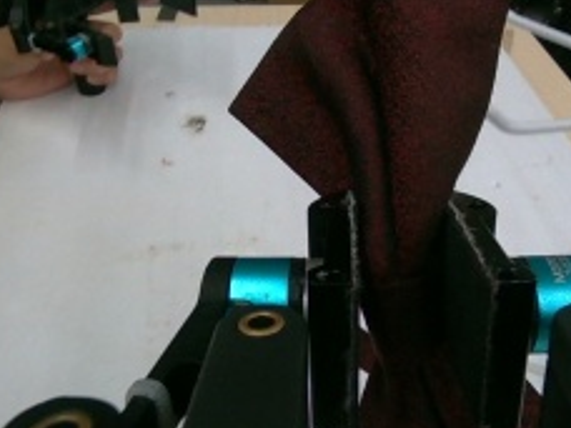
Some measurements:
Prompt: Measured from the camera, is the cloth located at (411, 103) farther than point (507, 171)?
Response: Nope

